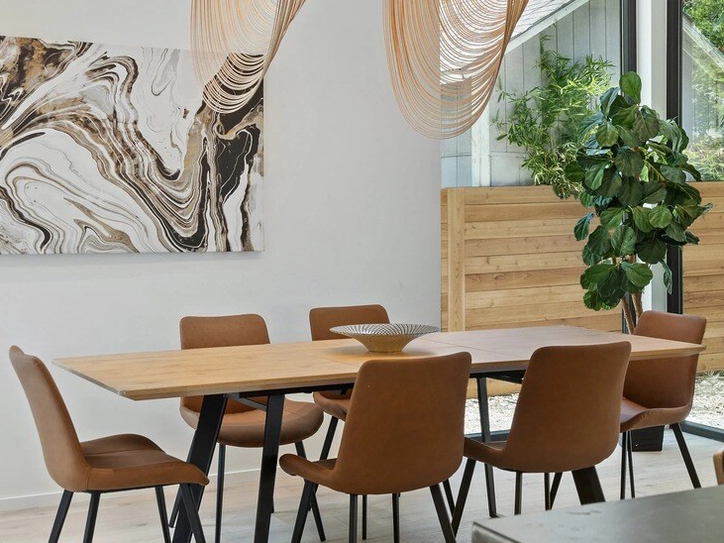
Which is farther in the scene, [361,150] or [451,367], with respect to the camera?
[361,150]

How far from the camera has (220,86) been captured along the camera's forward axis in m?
4.95

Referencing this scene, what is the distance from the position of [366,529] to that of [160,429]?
1.25 metres

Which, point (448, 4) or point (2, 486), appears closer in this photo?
point (448, 4)

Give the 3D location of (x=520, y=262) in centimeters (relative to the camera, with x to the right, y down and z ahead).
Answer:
(89, -5, 590)

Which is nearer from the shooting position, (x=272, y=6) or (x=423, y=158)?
(x=272, y=6)

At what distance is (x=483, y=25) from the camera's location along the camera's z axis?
3226mm

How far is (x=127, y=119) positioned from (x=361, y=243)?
1.34 metres

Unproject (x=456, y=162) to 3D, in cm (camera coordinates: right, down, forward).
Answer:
(52, -61, 579)

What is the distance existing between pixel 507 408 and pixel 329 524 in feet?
6.16

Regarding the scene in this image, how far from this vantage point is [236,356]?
3810 mm

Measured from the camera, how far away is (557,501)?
472 cm

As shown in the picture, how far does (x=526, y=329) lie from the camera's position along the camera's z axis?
457 cm

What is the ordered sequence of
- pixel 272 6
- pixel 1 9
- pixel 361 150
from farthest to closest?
pixel 361 150
pixel 1 9
pixel 272 6

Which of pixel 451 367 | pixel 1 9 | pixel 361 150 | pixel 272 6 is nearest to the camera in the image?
pixel 451 367

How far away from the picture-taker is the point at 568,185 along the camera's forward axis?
234 inches

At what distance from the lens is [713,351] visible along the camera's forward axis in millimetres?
5889

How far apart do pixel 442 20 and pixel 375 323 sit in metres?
1.69

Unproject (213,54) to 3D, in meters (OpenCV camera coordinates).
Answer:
(-0.53, -0.78, 3.75)

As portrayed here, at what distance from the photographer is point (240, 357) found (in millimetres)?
3779

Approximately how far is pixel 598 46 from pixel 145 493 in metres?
3.63

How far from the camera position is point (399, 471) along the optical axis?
3109 mm

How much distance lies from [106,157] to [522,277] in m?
2.43
